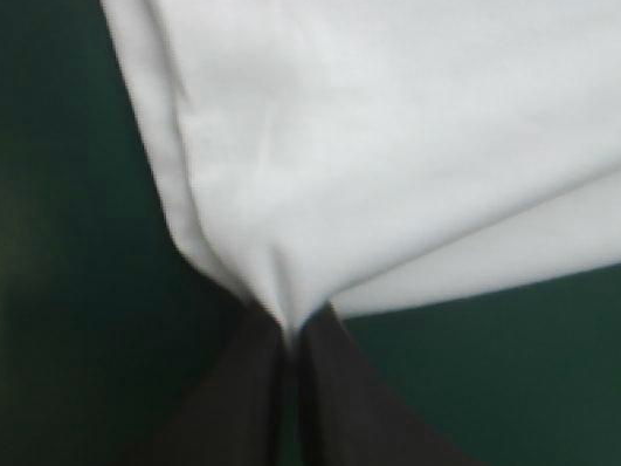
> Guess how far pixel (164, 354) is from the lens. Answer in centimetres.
About 13.1 centimetres.
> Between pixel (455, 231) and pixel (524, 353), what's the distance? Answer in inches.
About 1.5 inches.
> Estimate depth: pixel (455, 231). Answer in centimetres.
About 13.4 centimetres.
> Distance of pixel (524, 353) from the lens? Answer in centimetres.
About 14.7 centimetres.
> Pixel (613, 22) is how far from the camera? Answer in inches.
About 5.3 inches.
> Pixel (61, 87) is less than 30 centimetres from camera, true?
Yep.
